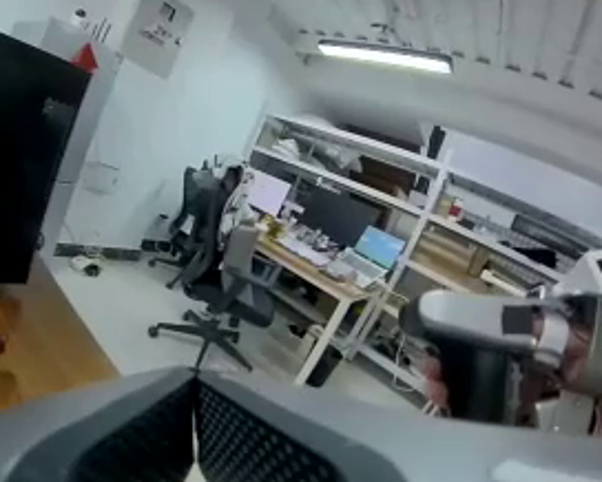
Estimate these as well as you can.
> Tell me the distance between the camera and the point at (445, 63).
234 centimetres.
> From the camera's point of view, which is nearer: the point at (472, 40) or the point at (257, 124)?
The point at (472, 40).
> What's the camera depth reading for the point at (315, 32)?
350 centimetres.
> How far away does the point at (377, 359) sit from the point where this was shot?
305 centimetres.
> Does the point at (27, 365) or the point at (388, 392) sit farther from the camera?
The point at (388, 392).
